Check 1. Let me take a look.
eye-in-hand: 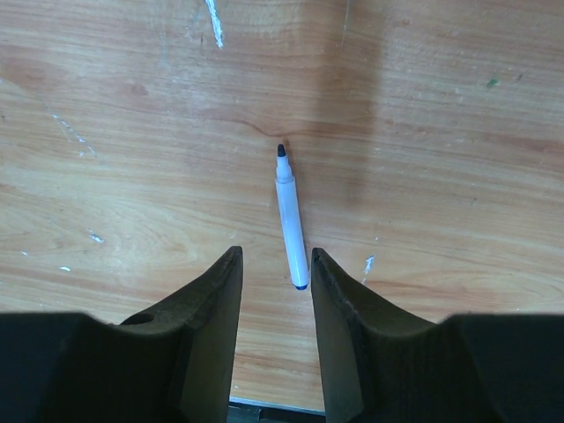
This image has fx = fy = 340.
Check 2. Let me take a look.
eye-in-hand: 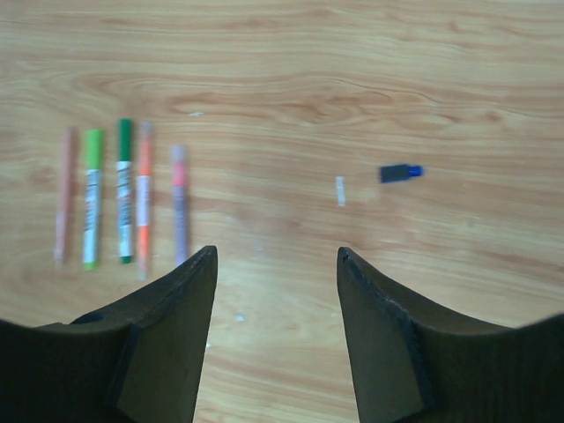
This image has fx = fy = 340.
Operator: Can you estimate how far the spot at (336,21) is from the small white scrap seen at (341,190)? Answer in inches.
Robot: 6.0
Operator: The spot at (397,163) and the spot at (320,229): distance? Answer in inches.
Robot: 3.4
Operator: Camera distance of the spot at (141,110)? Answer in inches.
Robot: 13.5
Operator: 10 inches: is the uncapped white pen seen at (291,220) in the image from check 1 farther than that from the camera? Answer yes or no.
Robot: No.
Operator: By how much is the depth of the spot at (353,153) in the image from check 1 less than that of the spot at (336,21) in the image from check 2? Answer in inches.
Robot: 6.1
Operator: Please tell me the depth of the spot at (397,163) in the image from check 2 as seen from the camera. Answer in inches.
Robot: 11.4
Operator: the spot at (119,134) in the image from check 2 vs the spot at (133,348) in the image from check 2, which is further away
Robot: spot at (119,134) in the image from check 2
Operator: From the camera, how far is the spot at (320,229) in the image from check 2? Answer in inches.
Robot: 11.8
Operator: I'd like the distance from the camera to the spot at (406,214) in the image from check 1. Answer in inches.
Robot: 6.6
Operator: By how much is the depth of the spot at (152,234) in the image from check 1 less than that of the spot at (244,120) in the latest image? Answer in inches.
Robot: 4.9
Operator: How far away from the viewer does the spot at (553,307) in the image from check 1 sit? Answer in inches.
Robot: 7.6
